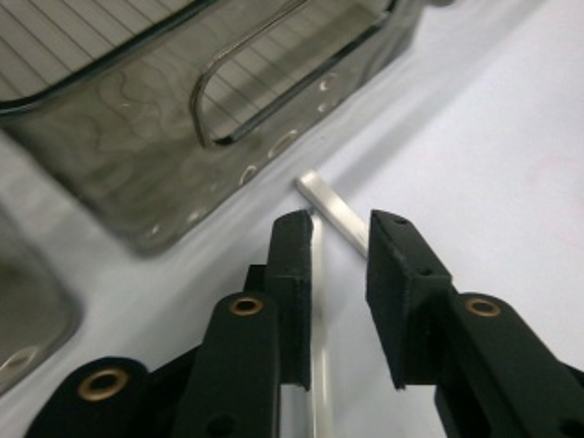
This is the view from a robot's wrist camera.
Query: Would you say the point at 216,39 or the chopstick at 336,212 is farther from the camera? Reply in plain English.
Result: Looks like the chopstick at 336,212.
Query: Tell me which of the point at 318,119 and the point at 165,360 sits nearer to the lens. Reply in plain English.
Result: That's the point at 165,360.
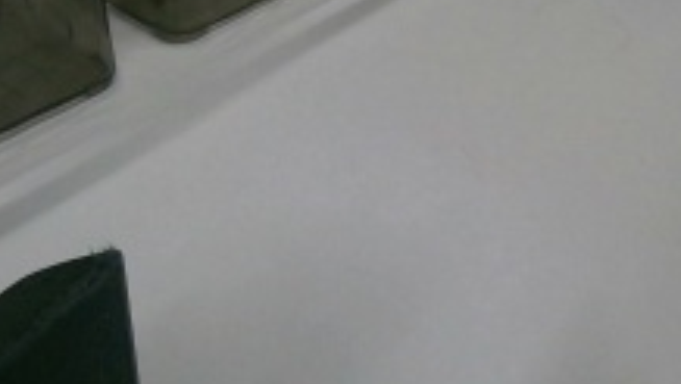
Query: Tell me which of the point at 7,373 and the point at 270,104 sits nearer to the lens. Reply in plain English.
Result: That's the point at 7,373.
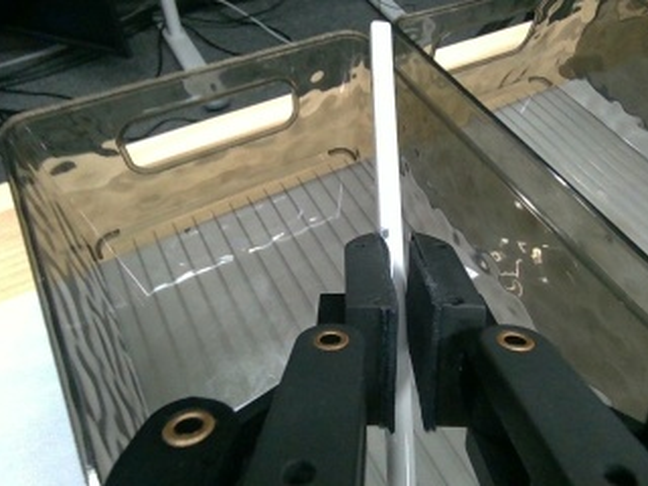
Query: Tell me which of the point at 94,61 and the point at 262,298 sits nearer to the lens. Reply in plain English.
Result: That's the point at 262,298.
